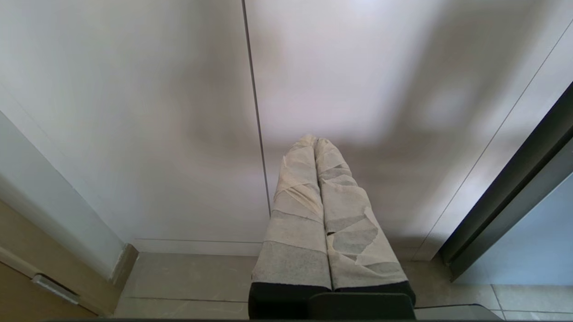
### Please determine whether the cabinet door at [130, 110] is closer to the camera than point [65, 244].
yes

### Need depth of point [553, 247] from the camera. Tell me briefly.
Point [553, 247] is at a depth of 29.0 in.

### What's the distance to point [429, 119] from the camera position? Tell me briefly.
Along the camera's viewing axis, point [429, 119] is 21.4 in out.

